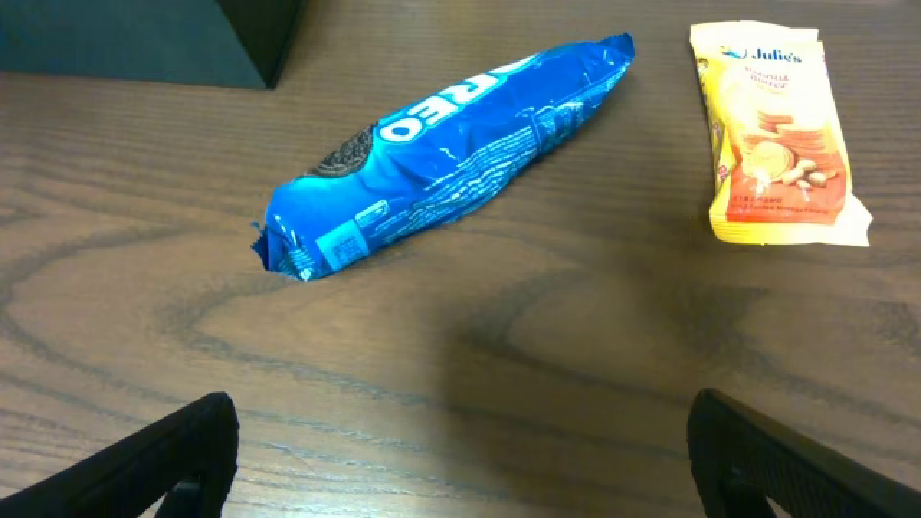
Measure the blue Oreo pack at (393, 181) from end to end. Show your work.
Physical span ≈ 17.5 cm
Edges: (256, 250), (631, 63)
Span in the image = √((631 - 256)² + (250 - 63)²) = 419 px
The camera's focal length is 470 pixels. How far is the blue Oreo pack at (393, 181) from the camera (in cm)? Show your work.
Depth = focal length · physical span / span in the image = 470 · 17.5 / 419 = 19.6 cm
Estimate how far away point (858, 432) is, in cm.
17.7
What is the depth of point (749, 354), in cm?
19.0
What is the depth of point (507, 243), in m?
0.215
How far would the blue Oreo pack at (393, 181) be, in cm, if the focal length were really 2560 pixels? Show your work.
Depth = focal length · physical span / span in the image = 2560 · 17.5 / 419 = 106.9 cm
